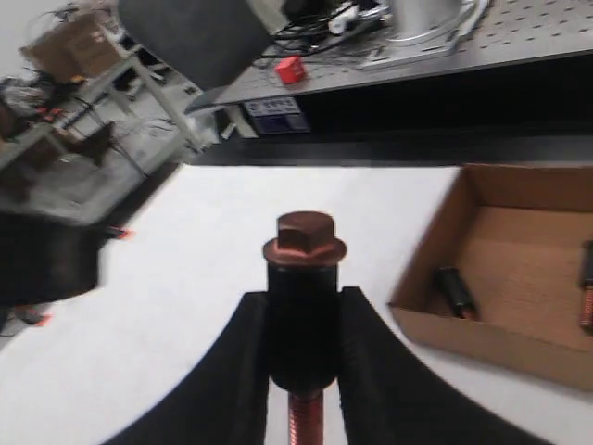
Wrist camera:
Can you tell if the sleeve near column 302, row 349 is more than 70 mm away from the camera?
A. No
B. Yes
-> B
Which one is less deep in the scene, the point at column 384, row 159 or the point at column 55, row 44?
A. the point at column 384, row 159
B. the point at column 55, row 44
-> A
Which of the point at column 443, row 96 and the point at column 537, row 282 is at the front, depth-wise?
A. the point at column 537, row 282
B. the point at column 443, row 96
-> A
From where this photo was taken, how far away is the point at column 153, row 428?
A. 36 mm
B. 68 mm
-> B
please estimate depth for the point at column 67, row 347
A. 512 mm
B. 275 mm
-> A
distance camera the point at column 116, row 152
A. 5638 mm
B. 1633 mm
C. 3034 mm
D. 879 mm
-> C
